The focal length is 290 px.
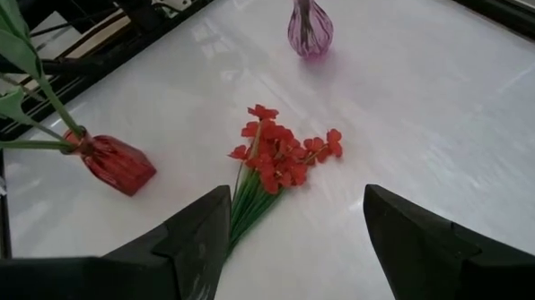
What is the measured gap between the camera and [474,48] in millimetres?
366

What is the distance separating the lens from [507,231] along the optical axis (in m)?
0.268

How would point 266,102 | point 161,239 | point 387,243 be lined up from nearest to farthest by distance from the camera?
1. point 161,239
2. point 387,243
3. point 266,102

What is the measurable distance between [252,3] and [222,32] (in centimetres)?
8.3

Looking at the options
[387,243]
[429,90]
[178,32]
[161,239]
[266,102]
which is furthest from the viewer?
[178,32]

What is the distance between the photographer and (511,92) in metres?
0.327

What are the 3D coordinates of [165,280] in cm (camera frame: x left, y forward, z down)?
(1.9, 5.4, 2.4)

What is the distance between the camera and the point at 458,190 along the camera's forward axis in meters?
0.297

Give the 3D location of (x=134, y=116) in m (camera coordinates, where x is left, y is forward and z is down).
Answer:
(0.222, 0.490, -0.057)

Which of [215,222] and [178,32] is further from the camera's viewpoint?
[178,32]

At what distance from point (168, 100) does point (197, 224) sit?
0.447 meters

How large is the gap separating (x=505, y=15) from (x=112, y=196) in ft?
1.933

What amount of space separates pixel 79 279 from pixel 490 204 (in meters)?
0.350

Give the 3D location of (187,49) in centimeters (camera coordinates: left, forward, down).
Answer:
(14.4, 52.7, -18.2)

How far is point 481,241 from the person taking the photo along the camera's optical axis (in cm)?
6.4

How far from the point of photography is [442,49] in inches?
14.91

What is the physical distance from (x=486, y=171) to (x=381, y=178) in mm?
105

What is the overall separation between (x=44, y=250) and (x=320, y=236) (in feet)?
1.305

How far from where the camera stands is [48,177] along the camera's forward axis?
486 mm

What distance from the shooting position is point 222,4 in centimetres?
56.1

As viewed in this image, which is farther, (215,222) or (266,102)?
(266,102)

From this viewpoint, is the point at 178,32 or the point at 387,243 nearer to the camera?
the point at 387,243

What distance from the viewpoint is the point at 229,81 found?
1.515 ft
